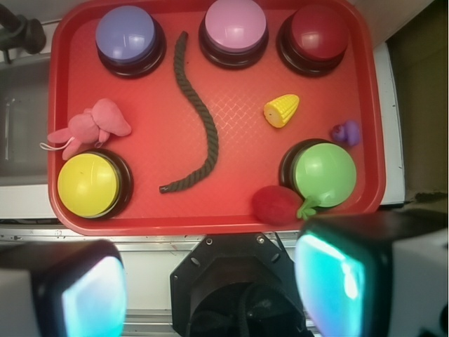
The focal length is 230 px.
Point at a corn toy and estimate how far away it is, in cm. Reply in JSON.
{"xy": [280, 109], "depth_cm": 25.4}
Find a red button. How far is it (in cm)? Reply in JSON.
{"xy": [319, 33], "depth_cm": 25.3}
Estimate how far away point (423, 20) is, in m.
0.242
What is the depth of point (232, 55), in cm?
26.4
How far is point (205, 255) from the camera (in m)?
0.269
